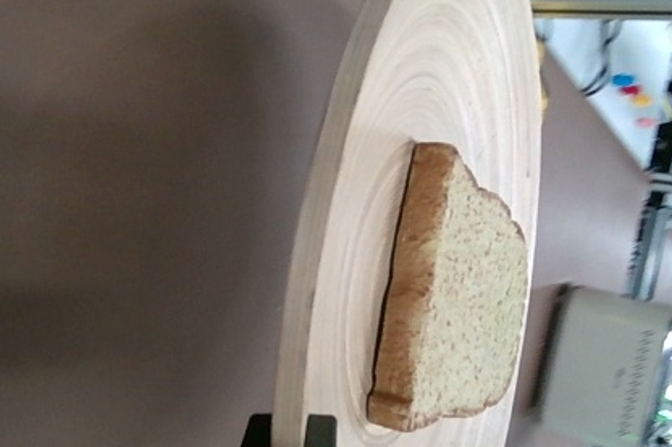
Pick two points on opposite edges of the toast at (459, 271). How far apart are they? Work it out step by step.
Real size ≈ 10.4 cm
Edges: (433, 421), (475, 183)
Apparent size = √((475 − 433)² + (421 − 183)²) = 242 px
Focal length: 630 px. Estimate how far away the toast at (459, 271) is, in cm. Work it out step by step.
Distance = focal length × real size ÷ apparent size = 630 × 10.4 ÷ 242 = 27.1 cm
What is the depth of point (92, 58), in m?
0.265
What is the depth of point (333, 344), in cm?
20.4
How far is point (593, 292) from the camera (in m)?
1.022
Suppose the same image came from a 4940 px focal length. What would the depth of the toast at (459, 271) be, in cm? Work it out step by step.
Distance = focal length × real size ÷ apparent size = 4940 × 10.4 ÷ 242 = 212.3 cm
